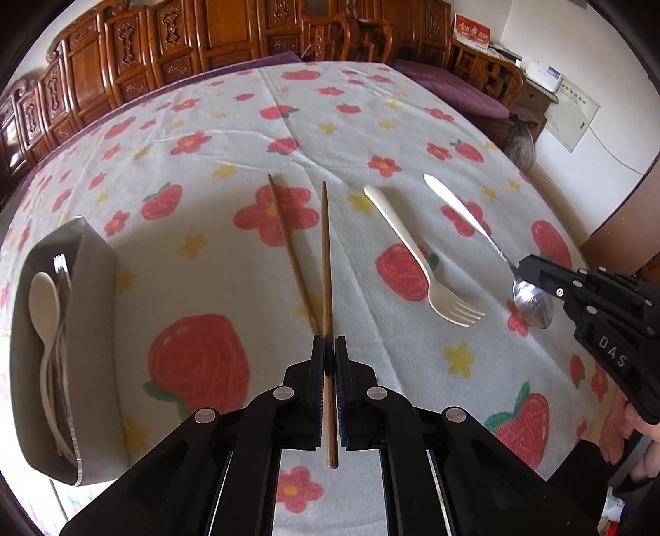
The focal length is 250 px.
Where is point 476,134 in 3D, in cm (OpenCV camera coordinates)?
(24.2, -24.1, 31.6)

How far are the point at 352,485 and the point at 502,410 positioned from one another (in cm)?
12.1

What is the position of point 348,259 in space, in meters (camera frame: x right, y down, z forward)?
(0.014, -0.016, 0.187)

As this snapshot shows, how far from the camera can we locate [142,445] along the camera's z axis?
111mm

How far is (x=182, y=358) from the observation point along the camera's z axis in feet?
0.48

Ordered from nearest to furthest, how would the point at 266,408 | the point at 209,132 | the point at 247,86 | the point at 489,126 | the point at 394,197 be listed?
the point at 266,408 → the point at 394,197 → the point at 209,132 → the point at 247,86 → the point at 489,126

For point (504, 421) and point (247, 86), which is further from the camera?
point (247, 86)

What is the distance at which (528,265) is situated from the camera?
0.14 meters

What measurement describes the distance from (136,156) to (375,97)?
38.3 cm

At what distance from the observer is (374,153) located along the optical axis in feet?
0.83

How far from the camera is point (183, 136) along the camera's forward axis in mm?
264

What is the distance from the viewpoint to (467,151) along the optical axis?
0.930 ft

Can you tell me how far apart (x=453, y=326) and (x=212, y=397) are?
0.17 meters

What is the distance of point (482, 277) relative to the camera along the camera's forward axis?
0.19 m

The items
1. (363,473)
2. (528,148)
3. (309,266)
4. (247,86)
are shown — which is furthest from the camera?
(528,148)

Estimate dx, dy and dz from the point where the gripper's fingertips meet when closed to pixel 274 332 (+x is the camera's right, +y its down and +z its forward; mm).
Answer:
(-35, -1, 29)

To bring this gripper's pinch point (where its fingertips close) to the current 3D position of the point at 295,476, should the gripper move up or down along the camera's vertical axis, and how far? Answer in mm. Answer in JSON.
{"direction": "down", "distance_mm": 83}

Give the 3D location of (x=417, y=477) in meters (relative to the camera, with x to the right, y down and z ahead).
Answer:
(0.019, 0.043, 0.041)

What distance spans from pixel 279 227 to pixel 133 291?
13.5cm

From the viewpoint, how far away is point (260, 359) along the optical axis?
5.94 inches

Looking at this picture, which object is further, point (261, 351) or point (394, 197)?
point (394, 197)

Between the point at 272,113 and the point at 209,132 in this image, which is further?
the point at 272,113

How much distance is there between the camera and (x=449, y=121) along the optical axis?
12.69 inches

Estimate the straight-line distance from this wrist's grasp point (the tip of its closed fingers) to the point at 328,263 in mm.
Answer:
69

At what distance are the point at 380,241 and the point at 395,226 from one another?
0.02 metres

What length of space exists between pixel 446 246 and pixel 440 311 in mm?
62

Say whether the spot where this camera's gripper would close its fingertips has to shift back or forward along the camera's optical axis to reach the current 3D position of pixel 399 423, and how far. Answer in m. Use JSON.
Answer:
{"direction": "back", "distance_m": 0.070}
